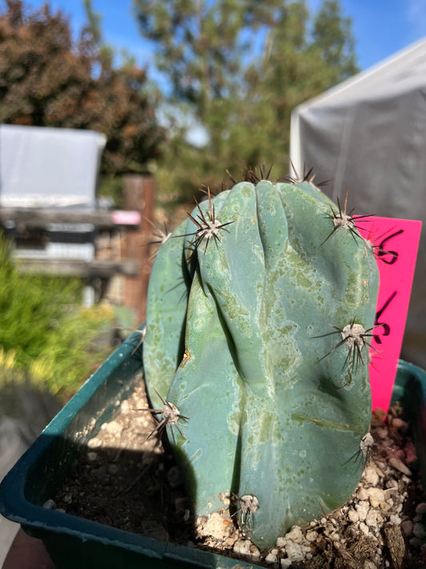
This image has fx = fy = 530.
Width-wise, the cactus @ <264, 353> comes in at 6.3 centimeters.
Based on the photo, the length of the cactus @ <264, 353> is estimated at 10.2 centimeters.
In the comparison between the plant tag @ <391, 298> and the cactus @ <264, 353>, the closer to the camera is the cactus.
